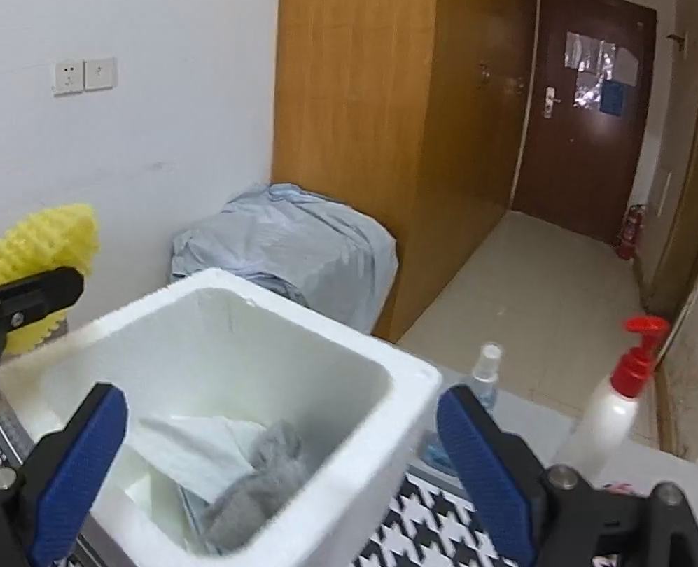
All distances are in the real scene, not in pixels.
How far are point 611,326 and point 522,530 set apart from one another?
248.2cm

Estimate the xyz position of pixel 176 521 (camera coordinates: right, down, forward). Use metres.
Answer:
(-0.115, 0.170, 0.252)

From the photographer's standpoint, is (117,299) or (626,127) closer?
(117,299)

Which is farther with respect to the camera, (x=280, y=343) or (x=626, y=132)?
(x=626, y=132)

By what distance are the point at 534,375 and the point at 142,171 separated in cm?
166.0

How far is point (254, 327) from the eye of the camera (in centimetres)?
27.5

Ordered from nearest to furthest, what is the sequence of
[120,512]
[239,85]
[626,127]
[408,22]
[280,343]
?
1. [120,512]
2. [280,343]
3. [408,22]
4. [239,85]
5. [626,127]

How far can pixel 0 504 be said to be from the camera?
52mm

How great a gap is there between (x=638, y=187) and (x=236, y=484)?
3752 mm

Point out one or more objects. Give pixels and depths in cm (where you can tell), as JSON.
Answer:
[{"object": "pale cloth", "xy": [203, 445], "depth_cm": 22.1}, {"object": "grey sock", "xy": [259, 484], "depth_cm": 19.0}, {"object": "checked mat", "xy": [427, 550], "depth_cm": 28.3}, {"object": "foam box", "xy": [409, 396], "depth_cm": 20.8}, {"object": "pump bottle", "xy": [616, 396], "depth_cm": 24.3}, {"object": "net", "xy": [35, 246]}]

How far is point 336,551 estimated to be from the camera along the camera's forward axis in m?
0.188

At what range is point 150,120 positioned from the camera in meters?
1.055

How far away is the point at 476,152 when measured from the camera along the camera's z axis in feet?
6.328

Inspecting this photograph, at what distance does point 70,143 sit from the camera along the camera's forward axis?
2.835 ft

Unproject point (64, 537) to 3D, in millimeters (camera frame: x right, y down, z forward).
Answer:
(-55, 54, 62)

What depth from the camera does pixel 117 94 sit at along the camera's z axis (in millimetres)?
928

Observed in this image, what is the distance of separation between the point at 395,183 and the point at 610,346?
1478mm

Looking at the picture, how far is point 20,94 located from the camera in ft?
2.277
